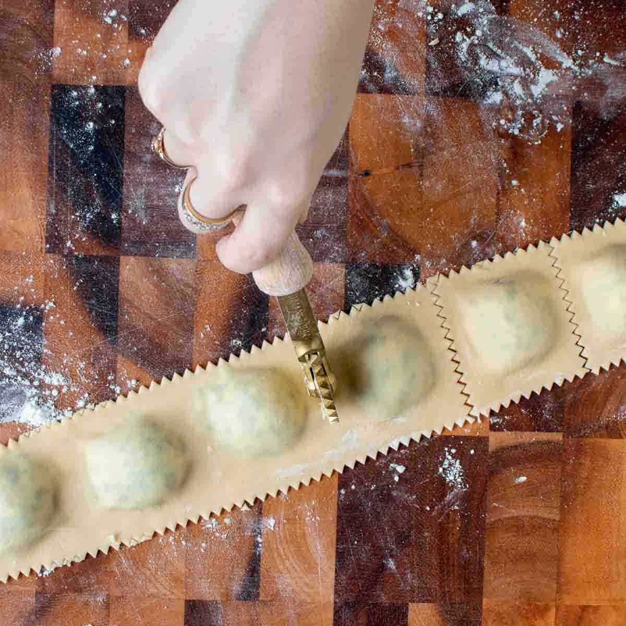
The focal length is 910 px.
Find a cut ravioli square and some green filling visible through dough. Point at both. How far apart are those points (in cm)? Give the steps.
Cut ravioli square: at (509, 327), depth: about 36.9 cm
Green filling visible through dough: at (135, 466), depth: about 36.5 cm
Offset in the image plane: about 16.1 cm
Depth offset = 36.9 - 36.5 = 0.4 cm
Distance = sqrt(offset in the image plane^2 + depth offset^2) = sqrt(16.1^2 + 0.4^2) = 16.1 cm
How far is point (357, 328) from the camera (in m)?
0.38
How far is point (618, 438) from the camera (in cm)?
38.0
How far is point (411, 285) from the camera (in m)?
0.38
